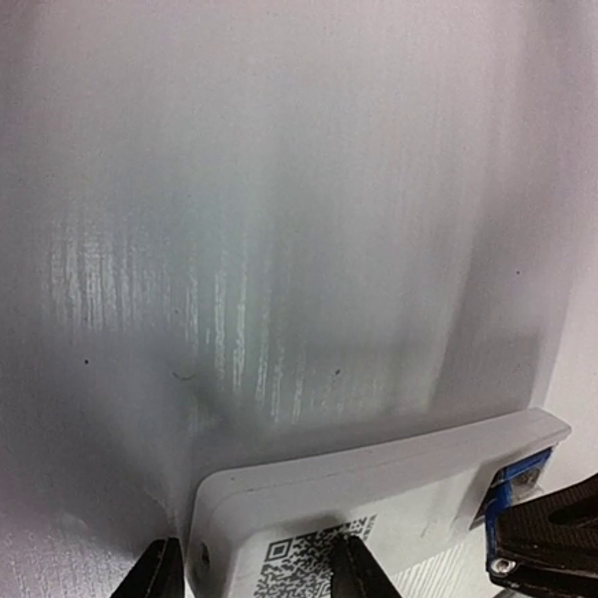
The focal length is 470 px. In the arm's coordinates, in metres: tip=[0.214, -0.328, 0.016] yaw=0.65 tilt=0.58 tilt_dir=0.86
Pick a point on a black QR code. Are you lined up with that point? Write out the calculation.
Black QR code: at (296, 572)
Spot straight below the gripper: (253, 562)
Offset right in the picture ≈ 0.006 m
Offset up in the picture ≈ -0.001 m
Picture right, in the arm's axes = (cos(yaw), sin(yaw)) = (cos(0.65), sin(0.65)) = (0.796, 0.605)
Picture up, in the arm's axes = (-sin(yaw), cos(yaw)) = (-0.605, 0.796)
Move = offset right · picture right + offset up · picture up = 0.006 · (0.796, 0.605) + (-0.001) · (-0.605, 0.796) = (0.005, 0.003) m
New position = tip + move = (0.214, -0.328) + (0.005, 0.003) = (0.219, -0.325) m
Length of the move = √(0.005² + 0.003²) = 0.006 m
Lined up (within 0.02 m)? 0.006 < 0.02, so yes
